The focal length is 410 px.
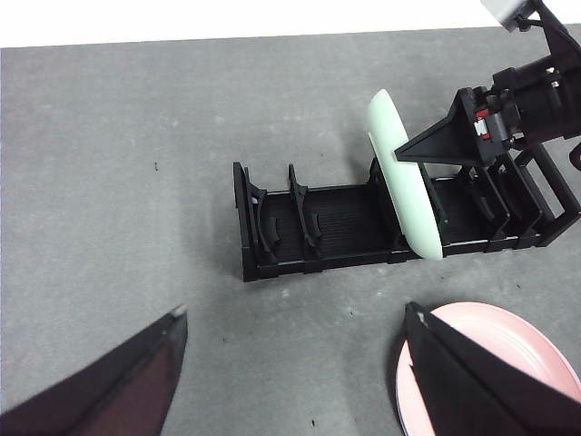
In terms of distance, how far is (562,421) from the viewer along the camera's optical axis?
0.067m

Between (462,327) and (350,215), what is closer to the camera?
(462,327)

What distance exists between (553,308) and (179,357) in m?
0.522

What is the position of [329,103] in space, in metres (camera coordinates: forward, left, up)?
(0.666, -0.053, 0.186)

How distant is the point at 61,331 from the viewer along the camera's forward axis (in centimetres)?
43.3

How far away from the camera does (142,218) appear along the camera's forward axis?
51.7 cm

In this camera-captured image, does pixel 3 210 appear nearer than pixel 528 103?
No

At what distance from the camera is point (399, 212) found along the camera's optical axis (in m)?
0.375

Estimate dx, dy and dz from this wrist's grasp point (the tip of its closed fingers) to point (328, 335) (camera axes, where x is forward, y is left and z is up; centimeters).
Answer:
(33.5, -3.3, -10.1)

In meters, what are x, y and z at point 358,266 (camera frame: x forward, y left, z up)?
(0.509, -0.075, -0.060)

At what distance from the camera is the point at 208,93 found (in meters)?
0.652

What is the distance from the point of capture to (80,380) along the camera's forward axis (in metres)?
0.083

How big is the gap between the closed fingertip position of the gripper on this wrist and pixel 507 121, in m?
0.292

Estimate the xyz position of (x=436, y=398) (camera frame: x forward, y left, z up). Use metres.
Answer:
(0.100, -0.034, -0.044)

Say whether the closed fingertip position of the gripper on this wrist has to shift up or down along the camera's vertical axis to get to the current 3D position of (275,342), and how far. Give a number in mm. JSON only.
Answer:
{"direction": "down", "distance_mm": 106}

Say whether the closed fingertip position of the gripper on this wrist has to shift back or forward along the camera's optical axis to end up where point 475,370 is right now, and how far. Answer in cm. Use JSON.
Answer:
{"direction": "back", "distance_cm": 4.0}

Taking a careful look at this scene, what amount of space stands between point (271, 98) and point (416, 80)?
0.257m

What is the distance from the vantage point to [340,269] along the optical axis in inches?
19.85

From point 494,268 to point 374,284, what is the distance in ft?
0.523

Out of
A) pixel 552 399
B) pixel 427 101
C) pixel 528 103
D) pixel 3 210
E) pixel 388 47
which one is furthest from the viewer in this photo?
pixel 388 47

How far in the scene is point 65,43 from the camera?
0.685 meters

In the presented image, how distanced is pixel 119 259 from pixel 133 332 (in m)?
0.093

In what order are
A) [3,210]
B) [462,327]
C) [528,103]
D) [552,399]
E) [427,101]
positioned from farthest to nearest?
[427,101] → [3,210] → [462,327] → [528,103] → [552,399]

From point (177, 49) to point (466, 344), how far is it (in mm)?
727

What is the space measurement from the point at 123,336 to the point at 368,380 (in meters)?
0.262

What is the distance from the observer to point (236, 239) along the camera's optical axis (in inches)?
20.23

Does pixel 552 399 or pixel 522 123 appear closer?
pixel 552 399
